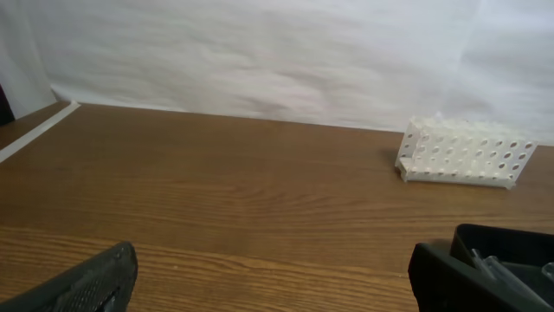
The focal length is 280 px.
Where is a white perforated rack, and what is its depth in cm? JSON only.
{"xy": [454, 151], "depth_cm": 43.6}
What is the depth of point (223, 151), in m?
0.509
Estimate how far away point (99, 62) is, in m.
0.616
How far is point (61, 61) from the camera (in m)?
0.624
